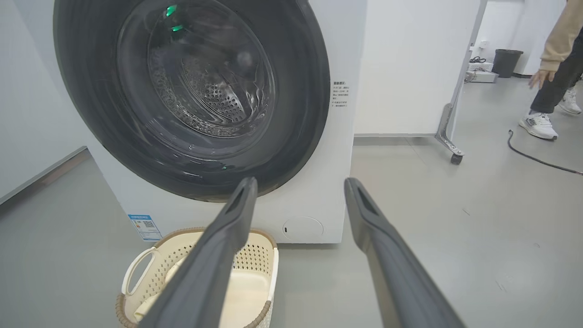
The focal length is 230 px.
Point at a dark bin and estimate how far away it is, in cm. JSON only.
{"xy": [507, 57], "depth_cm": 233.3}
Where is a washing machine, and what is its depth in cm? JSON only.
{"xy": [211, 82], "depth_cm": 45.7}
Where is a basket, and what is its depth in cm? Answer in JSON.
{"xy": [248, 305], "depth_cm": 53.6}
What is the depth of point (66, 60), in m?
0.370
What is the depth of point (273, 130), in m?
0.439
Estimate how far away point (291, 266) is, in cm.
63.4
